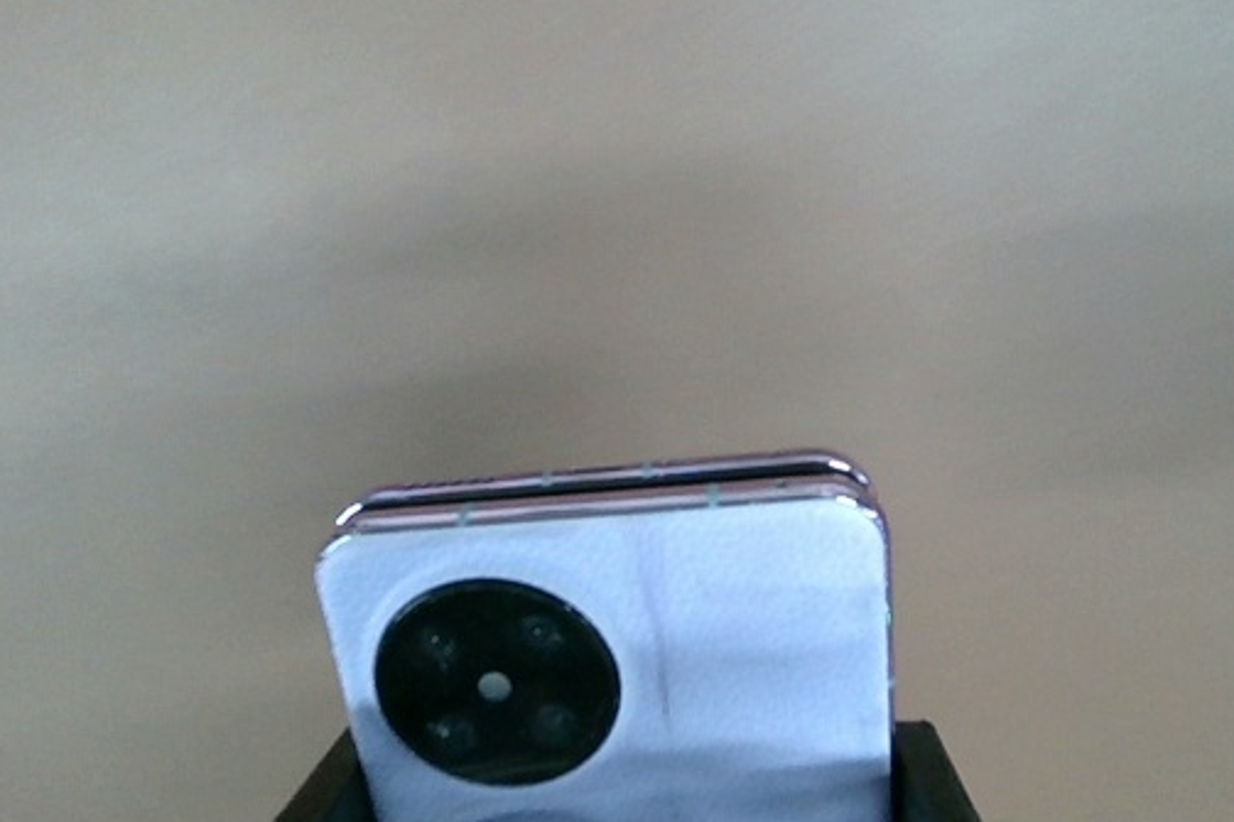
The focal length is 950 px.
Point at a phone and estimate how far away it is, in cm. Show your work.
Location: (614, 673)
Endpoints: (353, 737), (892, 715)
Apparent span = sqrt((892 - 353)^2 + (737 - 715)^2) = 539 px
True span: about 7.6 cm
Depth = focal length * true span / apparent span = 950 * 7.6 / 539 = 13.4 cm
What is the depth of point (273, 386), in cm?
35.3
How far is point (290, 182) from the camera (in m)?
0.330
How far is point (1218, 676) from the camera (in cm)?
36.5
